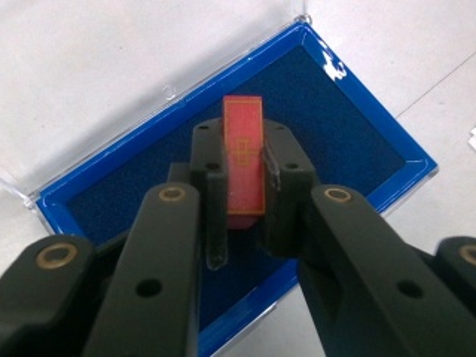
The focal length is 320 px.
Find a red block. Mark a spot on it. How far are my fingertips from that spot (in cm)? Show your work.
Where the fingertips would meet: at (229, 164), depth ~ 10.8 cm
Red block: at (243, 121), depth ~ 10.3 cm
Forward = object depth - fingertip depth = 10.3 - 10.8 = -0.5 cm
Right of the fingertips ~ 0.4 cm
Down from the fingertips ~ -1.4 cm
Total distance = sqrt(forward**2 + right**2 + down**2) = sqrt((-0.5)**2 + 0.4**2 + (-1.4)**2) = 1.5 cm
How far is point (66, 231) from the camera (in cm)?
11.6
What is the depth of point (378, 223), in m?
0.069
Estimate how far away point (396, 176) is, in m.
0.125
